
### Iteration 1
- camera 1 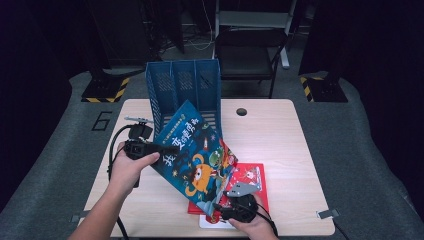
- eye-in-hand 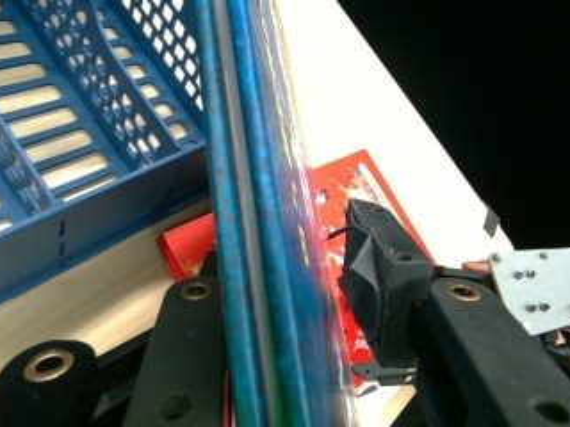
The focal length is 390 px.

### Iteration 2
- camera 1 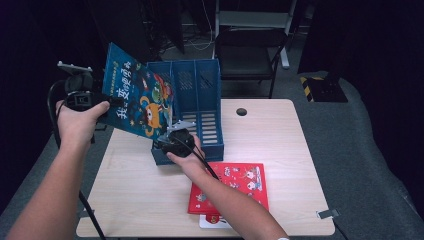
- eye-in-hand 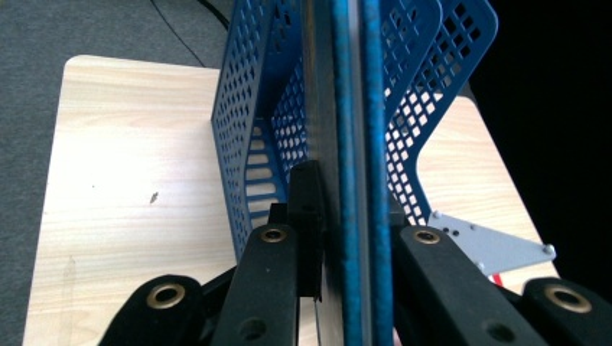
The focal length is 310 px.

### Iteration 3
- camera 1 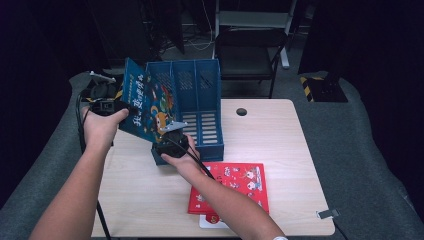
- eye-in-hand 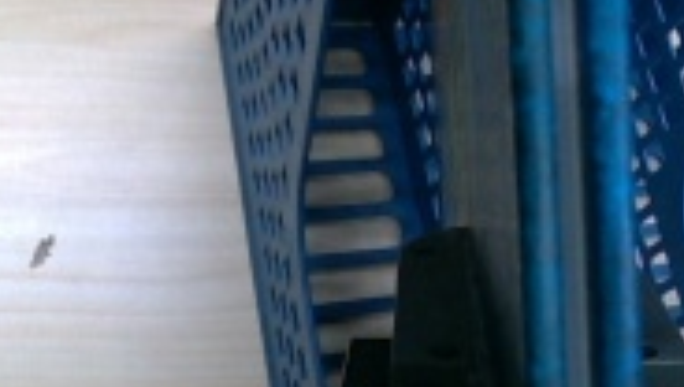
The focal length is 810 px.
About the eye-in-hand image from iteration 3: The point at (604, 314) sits 5.9 centimetres from the camera.
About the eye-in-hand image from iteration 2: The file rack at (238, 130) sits 33.8 centimetres from the camera.
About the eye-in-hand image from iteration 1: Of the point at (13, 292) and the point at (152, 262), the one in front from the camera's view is the point at (13, 292).
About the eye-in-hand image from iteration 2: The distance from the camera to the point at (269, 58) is 38.4 centimetres.
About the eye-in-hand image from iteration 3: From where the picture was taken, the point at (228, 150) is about 39.5 centimetres away.
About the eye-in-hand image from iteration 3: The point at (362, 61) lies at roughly 43.3 centimetres from the camera.
